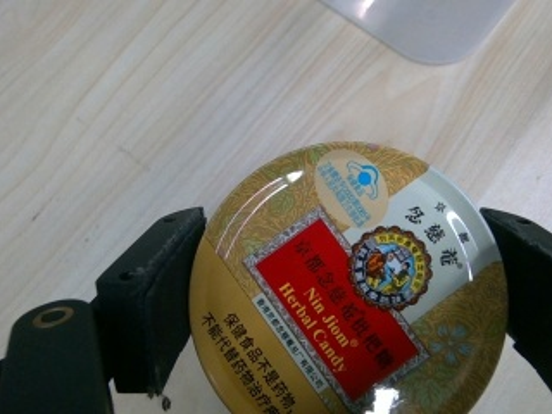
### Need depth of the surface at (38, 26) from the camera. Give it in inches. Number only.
7.7

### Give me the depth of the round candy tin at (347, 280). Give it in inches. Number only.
2.9

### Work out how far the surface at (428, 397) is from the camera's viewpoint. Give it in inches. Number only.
2.8

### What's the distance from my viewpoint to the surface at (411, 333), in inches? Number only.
2.8

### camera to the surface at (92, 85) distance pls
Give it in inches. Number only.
7.4

